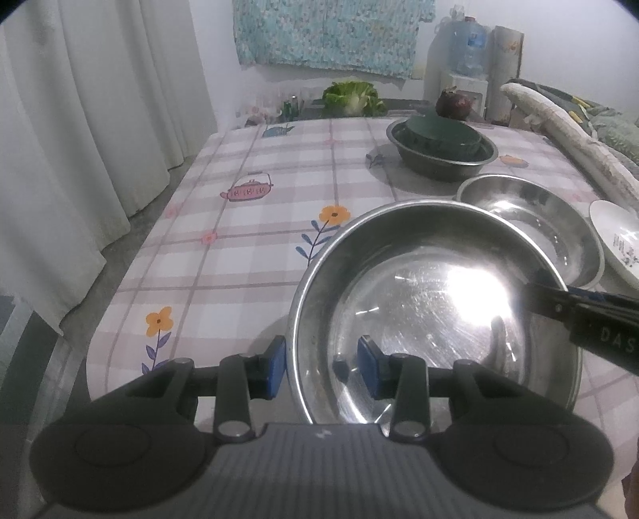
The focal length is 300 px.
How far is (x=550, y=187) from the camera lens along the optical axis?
1.208ft

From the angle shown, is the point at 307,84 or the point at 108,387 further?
the point at 307,84

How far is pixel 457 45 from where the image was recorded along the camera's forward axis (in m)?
1.365

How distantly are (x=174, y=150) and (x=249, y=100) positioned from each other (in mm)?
753

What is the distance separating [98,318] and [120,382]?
3.013 ft

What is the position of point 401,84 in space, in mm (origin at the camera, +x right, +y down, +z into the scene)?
(581, -1356, 1803)

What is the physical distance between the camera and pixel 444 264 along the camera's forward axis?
0.196 m

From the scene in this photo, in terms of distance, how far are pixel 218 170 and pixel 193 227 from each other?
0.151 meters

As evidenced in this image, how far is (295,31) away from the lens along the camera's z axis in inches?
60.05

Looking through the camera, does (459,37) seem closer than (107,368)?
No

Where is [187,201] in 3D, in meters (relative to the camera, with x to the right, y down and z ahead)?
(-0.196, -0.102, 0.397)

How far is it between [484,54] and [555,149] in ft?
5.128

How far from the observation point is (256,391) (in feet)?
0.317

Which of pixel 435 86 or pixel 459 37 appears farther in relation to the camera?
pixel 435 86

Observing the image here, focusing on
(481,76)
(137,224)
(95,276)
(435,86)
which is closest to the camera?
(95,276)

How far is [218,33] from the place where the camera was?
1.341 meters

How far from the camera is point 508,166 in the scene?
410 mm

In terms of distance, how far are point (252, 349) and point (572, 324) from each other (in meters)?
0.226

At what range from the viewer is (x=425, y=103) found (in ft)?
2.596

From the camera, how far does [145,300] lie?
0.890 feet

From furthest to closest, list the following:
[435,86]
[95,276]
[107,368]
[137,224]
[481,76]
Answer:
[435,86] > [481,76] > [137,224] > [95,276] > [107,368]

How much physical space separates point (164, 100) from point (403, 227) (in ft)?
5.643

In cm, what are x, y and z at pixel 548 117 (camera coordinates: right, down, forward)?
(58.9, -39.6, 52.5)
